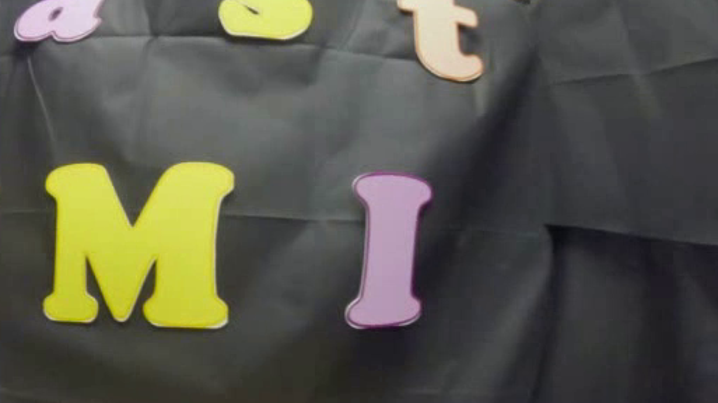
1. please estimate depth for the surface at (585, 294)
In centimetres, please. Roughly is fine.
91 centimetres.
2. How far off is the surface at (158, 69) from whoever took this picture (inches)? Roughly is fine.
30 inches.
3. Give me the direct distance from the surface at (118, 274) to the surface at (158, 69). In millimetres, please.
424 millimetres.
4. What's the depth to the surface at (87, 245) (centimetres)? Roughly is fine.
67 centimetres.
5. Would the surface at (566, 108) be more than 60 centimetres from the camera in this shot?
Yes.
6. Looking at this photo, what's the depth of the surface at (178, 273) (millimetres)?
704 millimetres.
